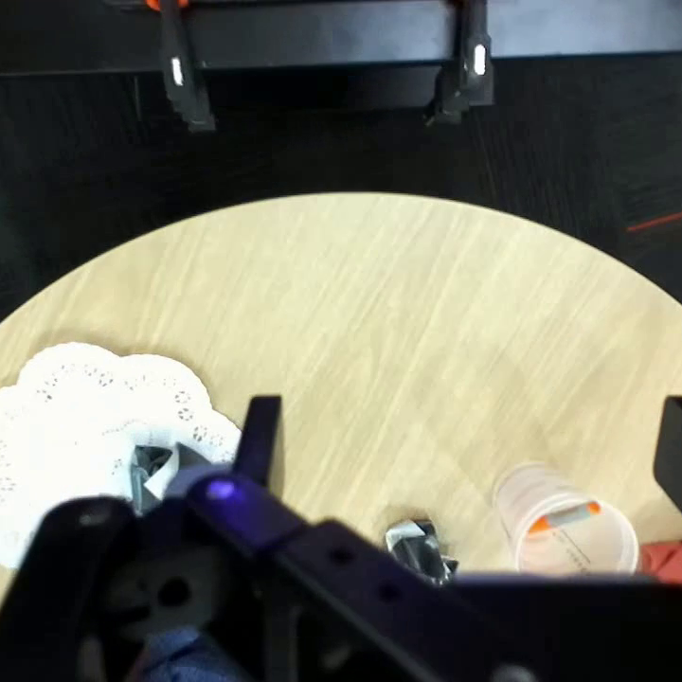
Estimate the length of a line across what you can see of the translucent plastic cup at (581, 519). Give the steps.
Physical size ≈ 9.2 cm
Edges: (501, 519), (627, 519)
Apparent size = 627 − 501 = 126 px
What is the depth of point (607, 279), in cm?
59.1
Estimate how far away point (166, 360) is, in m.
0.578
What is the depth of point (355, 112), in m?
1.281
